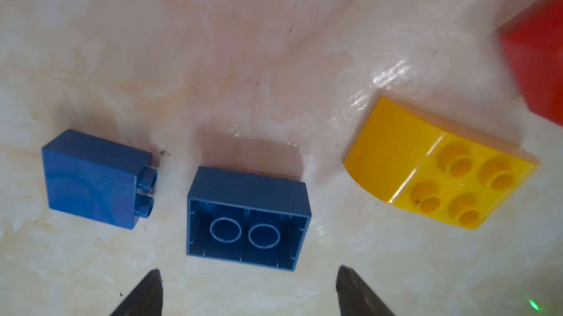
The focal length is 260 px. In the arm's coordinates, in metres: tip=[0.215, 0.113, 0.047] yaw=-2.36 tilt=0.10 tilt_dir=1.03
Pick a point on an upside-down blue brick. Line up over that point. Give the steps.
Upside-down blue brick: pixel (248, 217)
Where the gripper would land: (250, 239)
Error right in the picture ~ -0.001 m
Error up in the picture ~ 0.005 m
Picture right, in the arm's axes = (cos(yaw), sin(yaw)) = (cos(-2.36), sin(-2.36)) = (-0.710, -0.704)
Picture up, in the arm's axes = (-sin(yaw), cos(yaw)) = (0.704, -0.710)
Move = error right * picture right + error up * picture up = -0.001 * (-0.710, -0.704) + 0.005 * (0.704, -0.710) = (0.004, -0.003) m
New position = tip + move = (0.215, 0.113) + (0.004, -0.003) = (0.219, 0.110) m
Length of the move = sqrt(0.004**2 + (-0.003)**2) = 0.005 m
Lined up already (within 0.02 m)? 0.005 < 0.02, so yes
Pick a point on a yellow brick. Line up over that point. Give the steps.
Yellow brick: pixel (434, 164)
Where the gripper would land: (250, 239)
Error right in the picture ~ 0.065 m
Error up in the picture ~ 0.038 m
Picture right, in the arm's axes = (cos(yaw), sin(yaw)) = (cos(-2.36), sin(-2.36)) = (-0.710, -0.704)
Picture up, in the arm's axes = (-sin(yaw), cos(yaw)) = (0.704, -0.710)
Move = error right * picture right + error up * picture up = 0.065 * (-0.710, -0.704) + 0.038 * (0.704, -0.710) = (-0.019, -0.073) m
New position = tip + move = (0.215, 0.113) + (-0.019, -0.073) = (0.196, 0.040) m
Length of the move = sqrt((-0.019)**2 + (-0.073)**2) = 0.075 m
Lined up already (within 0.02 m)? 0.075 >= 0.02, so no
